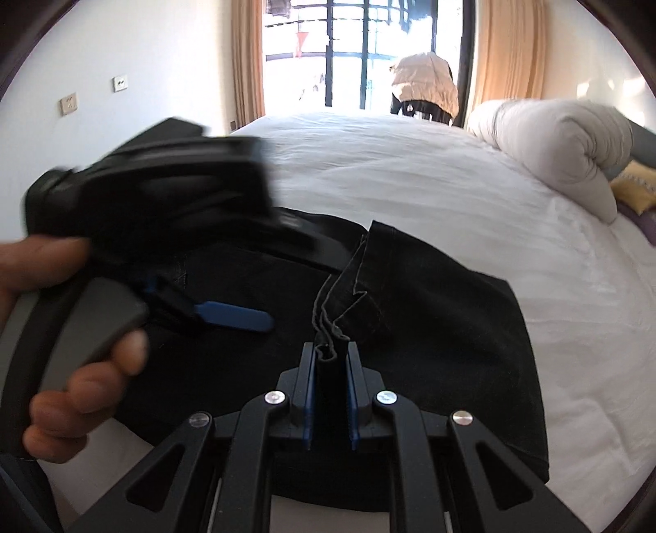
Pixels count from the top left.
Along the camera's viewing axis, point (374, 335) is 0.19 m out.
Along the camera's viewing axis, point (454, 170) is 0.52 m out.
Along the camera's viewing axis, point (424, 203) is 0.38 m out.
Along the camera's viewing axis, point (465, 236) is 0.32 m out.
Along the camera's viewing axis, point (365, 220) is 0.33 m out.
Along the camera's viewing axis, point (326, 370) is 0.11 m out.
